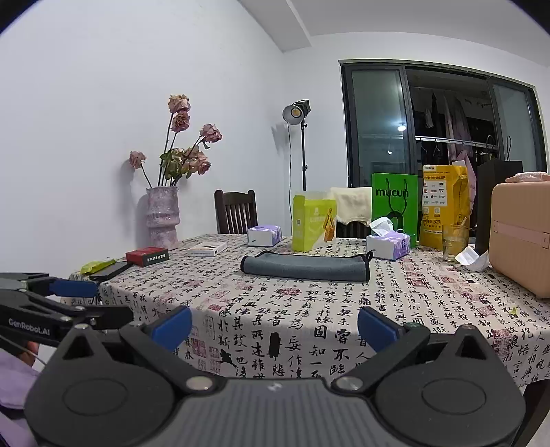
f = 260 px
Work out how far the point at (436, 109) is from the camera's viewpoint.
8.8 feet
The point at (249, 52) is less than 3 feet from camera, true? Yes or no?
No
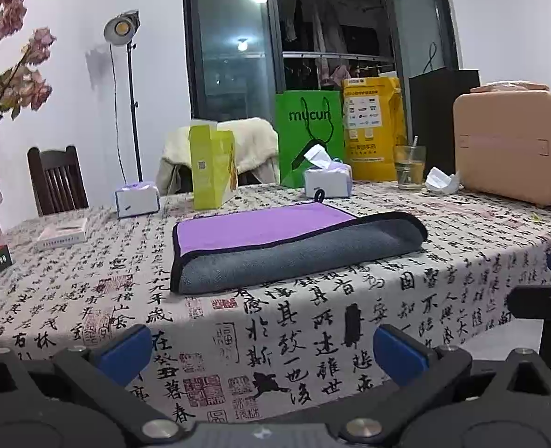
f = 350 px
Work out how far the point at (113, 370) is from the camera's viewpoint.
0.3 feet
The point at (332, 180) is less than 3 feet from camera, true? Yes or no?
Yes
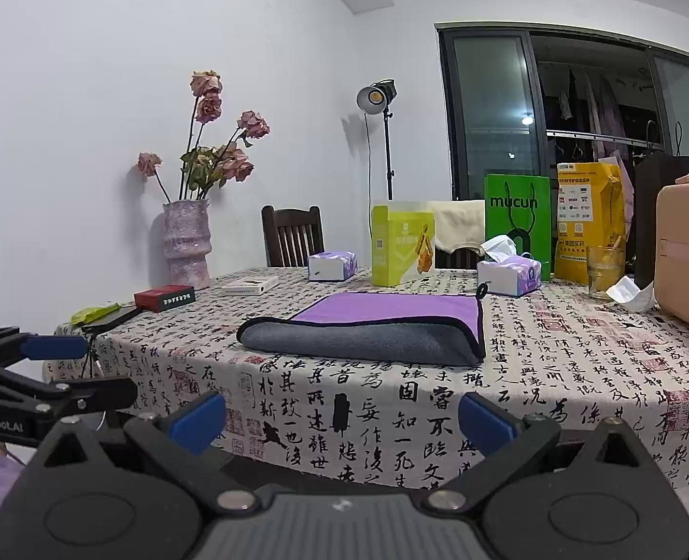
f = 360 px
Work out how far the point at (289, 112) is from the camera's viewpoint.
5.0 feet
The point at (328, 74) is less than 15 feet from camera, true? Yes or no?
Yes
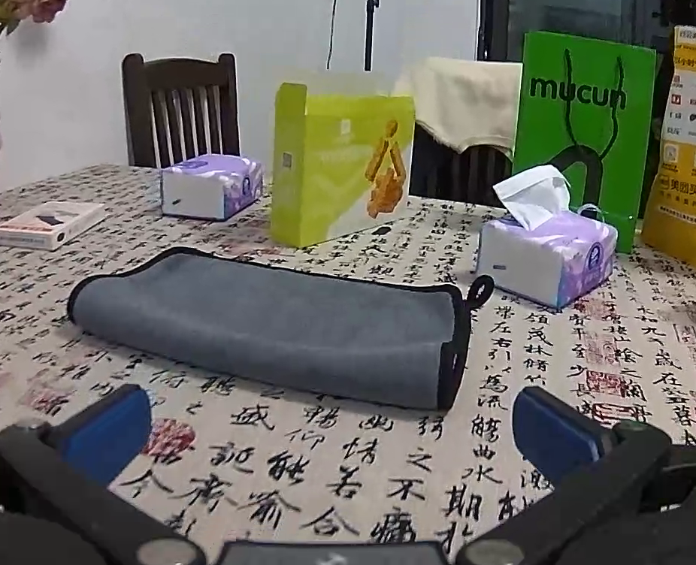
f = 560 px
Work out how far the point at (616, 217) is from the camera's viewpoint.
2.2 feet
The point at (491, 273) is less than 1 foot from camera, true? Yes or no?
No
